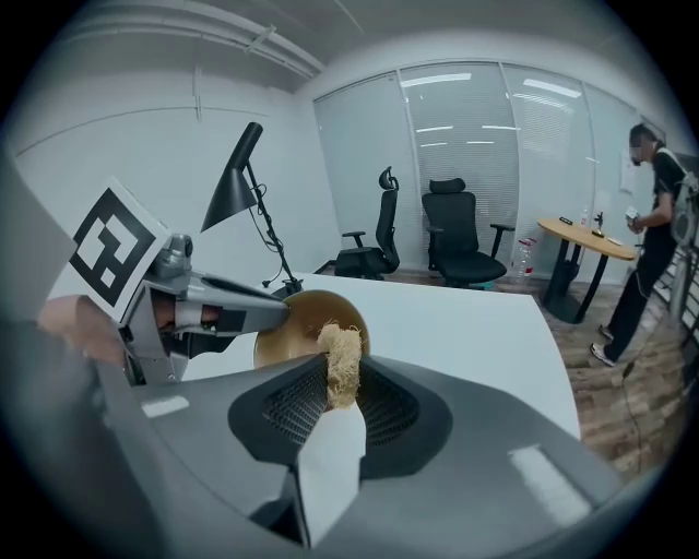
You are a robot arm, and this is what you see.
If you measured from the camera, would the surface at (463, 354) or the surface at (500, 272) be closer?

That would be the surface at (463, 354).

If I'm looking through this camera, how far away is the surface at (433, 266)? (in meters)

Depth: 1.218 m.

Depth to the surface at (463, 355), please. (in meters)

Depth: 0.234 m.

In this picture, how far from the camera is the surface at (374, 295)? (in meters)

About 0.441 m.

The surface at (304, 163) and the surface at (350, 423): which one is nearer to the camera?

It looks like the surface at (350, 423) is nearer.

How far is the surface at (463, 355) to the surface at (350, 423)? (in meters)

approx 0.213 m

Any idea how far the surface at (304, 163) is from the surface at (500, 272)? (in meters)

Close to 2.176 m.

